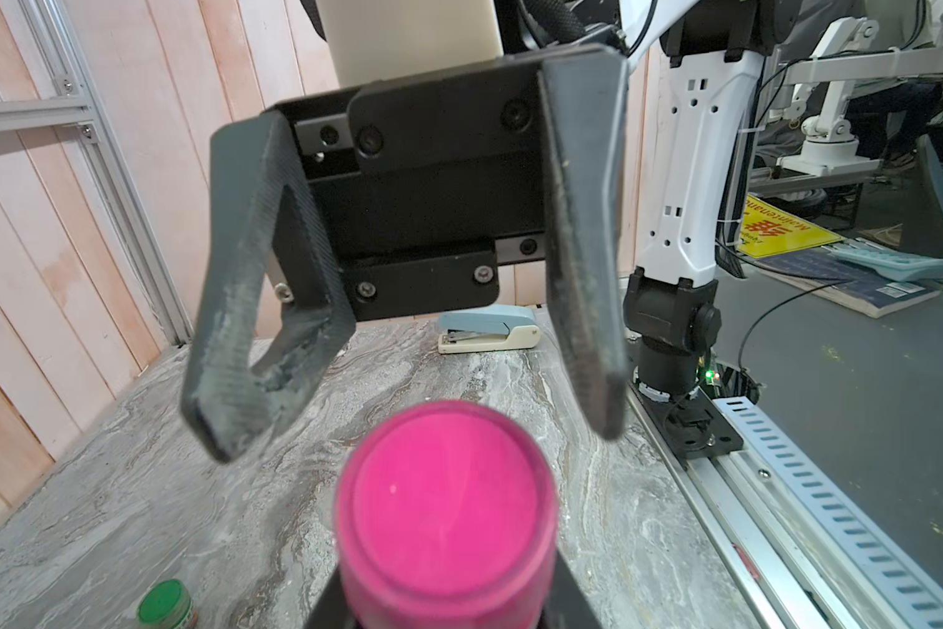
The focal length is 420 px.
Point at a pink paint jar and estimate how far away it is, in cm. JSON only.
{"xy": [447, 522], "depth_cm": 6.0}
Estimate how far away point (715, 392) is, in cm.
48.2
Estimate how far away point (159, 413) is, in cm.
58.3
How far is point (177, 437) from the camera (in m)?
0.537
